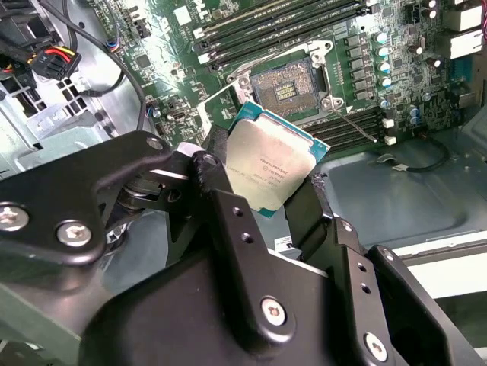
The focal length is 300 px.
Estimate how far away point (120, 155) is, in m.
0.09
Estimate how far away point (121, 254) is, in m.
0.33
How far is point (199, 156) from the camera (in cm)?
11.2
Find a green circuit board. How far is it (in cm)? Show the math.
Pixel: (181, 66)
Opposite edges: (136, 75), (467, 75)
Apparent size = 467 - 136 = 331 px
Actual size ≈ 31.2 cm
Depth = focal length * actual size / apparent size = 300 * 31.2 / 331 = 28.3 cm
